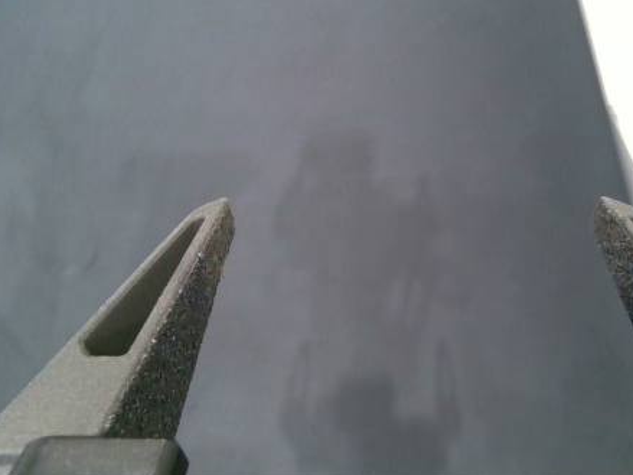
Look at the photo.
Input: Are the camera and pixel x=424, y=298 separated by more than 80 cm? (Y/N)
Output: N
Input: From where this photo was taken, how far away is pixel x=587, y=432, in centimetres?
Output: 33.2 cm
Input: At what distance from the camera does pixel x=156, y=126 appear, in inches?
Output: 16.1 in
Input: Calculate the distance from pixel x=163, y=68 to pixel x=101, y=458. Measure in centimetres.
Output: 41.4 cm
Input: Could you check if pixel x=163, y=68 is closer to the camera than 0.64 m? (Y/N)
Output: Y
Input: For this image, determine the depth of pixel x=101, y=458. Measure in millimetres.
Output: 64 mm
